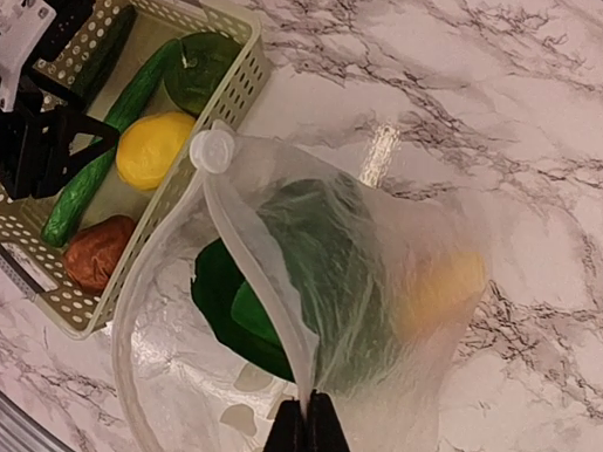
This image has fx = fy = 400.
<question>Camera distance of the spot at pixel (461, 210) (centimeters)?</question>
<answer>approximately 32.8 cm</answer>
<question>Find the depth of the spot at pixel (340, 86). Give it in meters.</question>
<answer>approximately 0.345 m</answer>
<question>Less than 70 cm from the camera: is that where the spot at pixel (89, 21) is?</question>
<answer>yes</answer>
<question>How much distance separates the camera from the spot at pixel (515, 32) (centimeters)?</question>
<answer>approximately 32.3 cm</answer>
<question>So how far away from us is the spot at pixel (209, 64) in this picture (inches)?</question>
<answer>approximately 11.9 in</answer>
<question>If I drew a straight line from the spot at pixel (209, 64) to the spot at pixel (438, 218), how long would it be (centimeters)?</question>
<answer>approximately 22.9 cm</answer>
